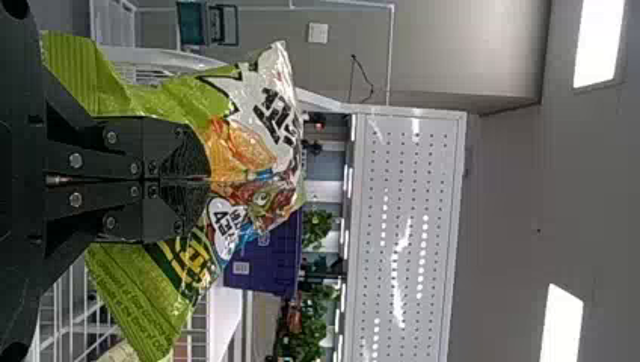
If you stretched a string from pixel (492, 255) straight to pixel (420, 328), how long would it be?
Approx. 2.35 metres.
What is the distance between the camera and pixel (492, 255)?
Approx. 2.60 metres.
depth of pixel (420, 328)
Approx. 0.60 metres.
